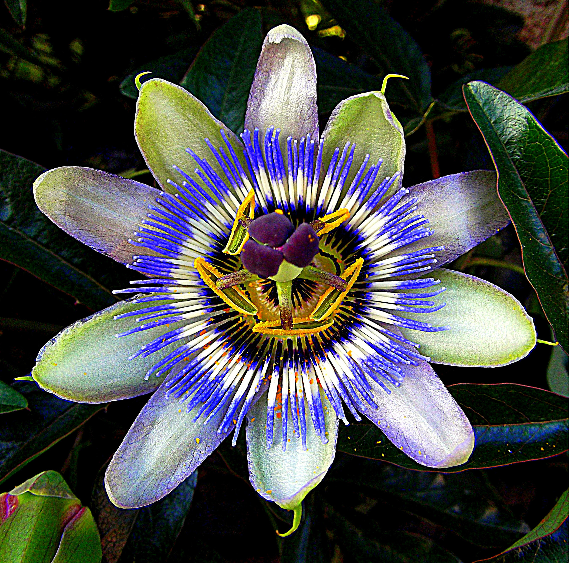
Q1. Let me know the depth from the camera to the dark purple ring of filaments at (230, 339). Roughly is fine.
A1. 163 mm, roughly.

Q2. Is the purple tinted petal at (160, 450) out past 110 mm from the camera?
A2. yes

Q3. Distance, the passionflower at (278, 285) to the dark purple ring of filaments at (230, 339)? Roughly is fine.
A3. ~14 mm

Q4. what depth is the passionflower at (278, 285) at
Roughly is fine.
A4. Somewhere near 158 mm.

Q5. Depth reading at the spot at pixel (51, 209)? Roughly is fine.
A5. 146 mm or so.

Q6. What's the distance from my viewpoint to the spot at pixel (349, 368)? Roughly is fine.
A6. That's 155 mm.

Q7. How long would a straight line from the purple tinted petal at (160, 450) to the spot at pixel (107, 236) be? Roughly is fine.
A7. The distance is about 37 mm.

